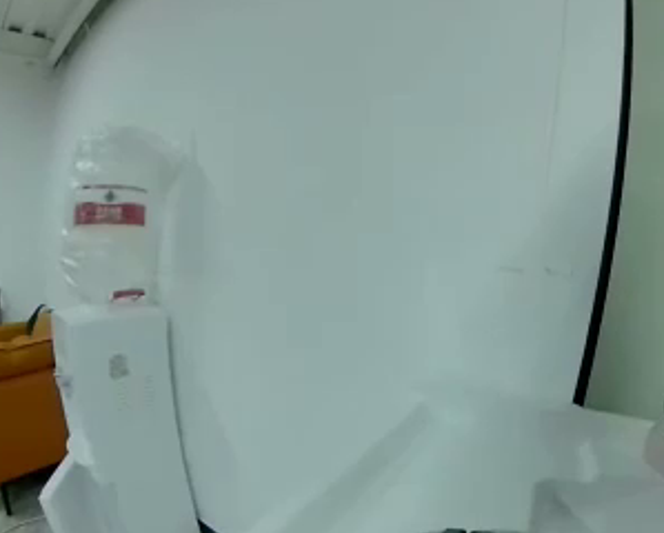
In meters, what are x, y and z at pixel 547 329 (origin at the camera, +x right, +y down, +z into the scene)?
(0.299, 0.077, 0.404)

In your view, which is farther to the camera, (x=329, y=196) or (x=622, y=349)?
(x=329, y=196)

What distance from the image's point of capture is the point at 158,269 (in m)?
1.092

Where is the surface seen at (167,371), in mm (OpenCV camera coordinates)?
(-510, 285, 1021)

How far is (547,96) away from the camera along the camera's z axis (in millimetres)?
443

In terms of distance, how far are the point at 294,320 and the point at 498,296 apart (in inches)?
16.52

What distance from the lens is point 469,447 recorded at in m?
0.365

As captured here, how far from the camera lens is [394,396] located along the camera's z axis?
556mm

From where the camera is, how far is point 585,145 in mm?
400

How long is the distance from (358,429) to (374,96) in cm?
62.7

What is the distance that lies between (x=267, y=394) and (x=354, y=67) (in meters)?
0.706

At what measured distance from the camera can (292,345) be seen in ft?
2.363

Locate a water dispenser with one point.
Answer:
(123, 398)

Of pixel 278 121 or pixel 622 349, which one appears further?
pixel 278 121

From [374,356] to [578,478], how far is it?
1.297 feet

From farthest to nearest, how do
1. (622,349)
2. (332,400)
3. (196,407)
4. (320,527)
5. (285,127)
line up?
1. (196,407)
2. (285,127)
3. (332,400)
4. (622,349)
5. (320,527)

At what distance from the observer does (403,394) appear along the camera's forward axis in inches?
21.43

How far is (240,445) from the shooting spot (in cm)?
84.3
